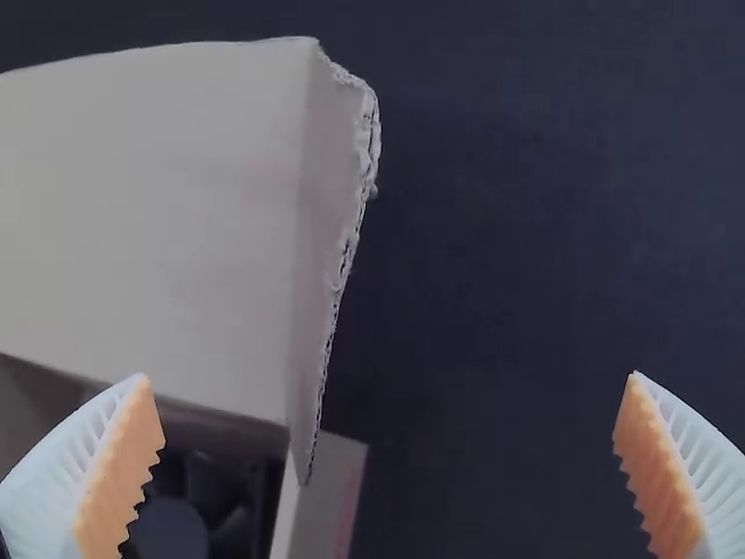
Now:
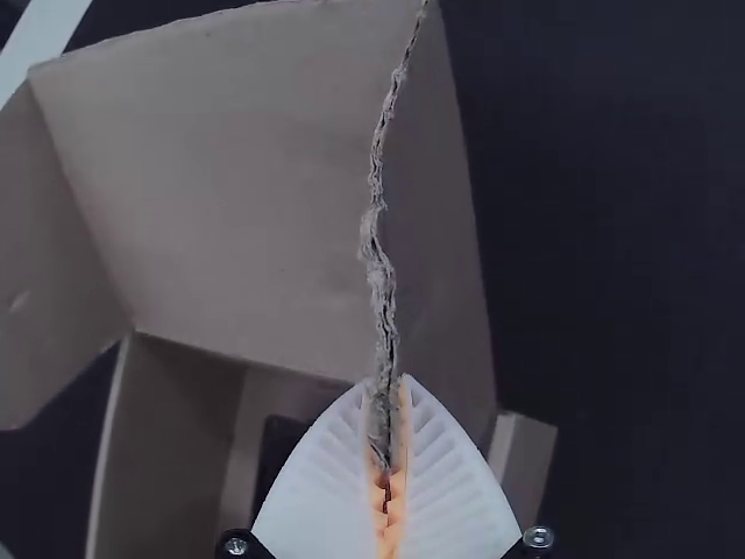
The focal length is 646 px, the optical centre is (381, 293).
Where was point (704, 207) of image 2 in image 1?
[517, 236]
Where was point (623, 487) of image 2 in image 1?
[435, 501]
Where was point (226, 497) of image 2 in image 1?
hidden
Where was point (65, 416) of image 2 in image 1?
out of view
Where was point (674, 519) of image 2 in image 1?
[491, 533]
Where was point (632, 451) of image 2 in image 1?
[442, 467]
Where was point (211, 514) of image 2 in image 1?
hidden
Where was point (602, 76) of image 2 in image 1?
[423, 110]
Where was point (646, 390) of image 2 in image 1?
[454, 410]
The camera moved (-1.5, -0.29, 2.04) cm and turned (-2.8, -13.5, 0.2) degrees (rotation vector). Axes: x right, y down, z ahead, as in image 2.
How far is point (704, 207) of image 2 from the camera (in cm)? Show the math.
Match in image 1: (517, 236)
Lens distortion: too large to triangulate
Estimated depth ≈ 26.3 cm
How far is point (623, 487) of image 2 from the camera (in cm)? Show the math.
Match in image 1: (435, 501)
Lens distortion: too large to triangulate
Estimated depth ≈ 24.8 cm
